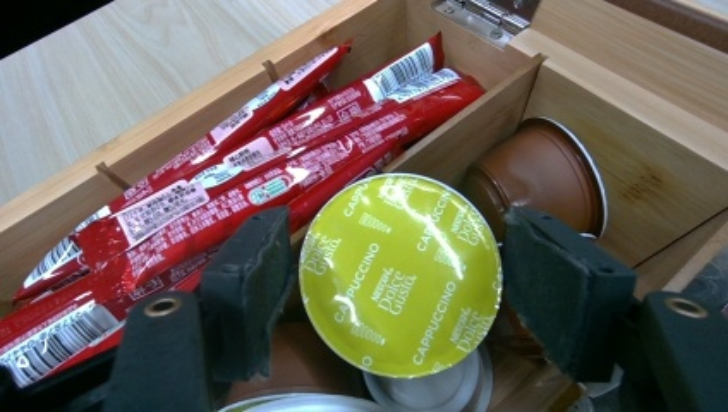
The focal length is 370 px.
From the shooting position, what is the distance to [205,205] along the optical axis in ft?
0.357

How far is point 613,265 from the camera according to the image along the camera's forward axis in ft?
0.214

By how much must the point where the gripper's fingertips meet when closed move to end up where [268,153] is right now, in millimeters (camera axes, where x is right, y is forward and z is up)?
(-40, 11, 24)

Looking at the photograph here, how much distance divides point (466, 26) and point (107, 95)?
25.4cm

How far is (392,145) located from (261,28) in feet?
0.671

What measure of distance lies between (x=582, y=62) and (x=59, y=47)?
37.8cm

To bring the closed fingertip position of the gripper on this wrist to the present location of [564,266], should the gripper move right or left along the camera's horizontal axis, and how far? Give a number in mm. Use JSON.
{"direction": "right", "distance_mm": 29}

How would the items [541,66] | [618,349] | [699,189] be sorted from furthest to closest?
[541,66]
[699,189]
[618,349]

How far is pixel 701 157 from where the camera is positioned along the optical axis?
0.330 feet

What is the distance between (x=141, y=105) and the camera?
254mm

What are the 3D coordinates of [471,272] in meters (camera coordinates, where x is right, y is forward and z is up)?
(0.024, 0.082, -0.015)

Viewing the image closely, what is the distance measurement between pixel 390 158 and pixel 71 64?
0.303 meters

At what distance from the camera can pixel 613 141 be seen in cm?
11.7

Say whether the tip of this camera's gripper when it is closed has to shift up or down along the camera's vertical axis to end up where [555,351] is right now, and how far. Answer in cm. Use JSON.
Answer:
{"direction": "down", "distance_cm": 2.2}

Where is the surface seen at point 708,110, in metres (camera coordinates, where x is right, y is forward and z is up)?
(0.097, 0.105, 0.027)

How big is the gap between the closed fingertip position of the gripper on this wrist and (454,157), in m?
0.037

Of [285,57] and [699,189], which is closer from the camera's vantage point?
[699,189]

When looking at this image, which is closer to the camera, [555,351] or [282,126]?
[555,351]

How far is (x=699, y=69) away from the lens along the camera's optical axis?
103mm

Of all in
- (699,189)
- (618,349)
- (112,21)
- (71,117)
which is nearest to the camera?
(618,349)

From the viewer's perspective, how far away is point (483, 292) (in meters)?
0.081

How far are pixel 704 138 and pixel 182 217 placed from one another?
148mm

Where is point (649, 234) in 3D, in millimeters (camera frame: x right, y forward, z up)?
(94, 121, -9)

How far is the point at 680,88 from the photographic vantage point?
0.352 feet

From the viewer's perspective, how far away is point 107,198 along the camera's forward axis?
135 millimetres

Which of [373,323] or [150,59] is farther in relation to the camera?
[150,59]

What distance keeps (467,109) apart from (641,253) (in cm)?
7.8
